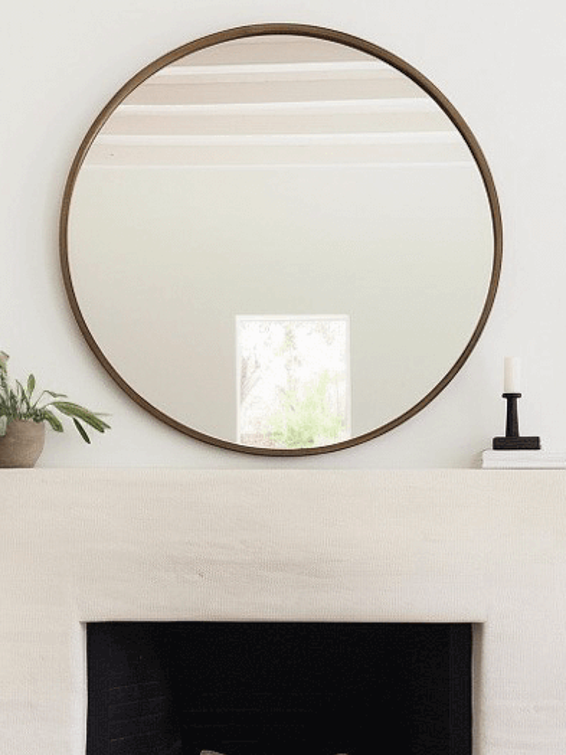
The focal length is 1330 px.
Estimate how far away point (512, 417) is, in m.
3.797
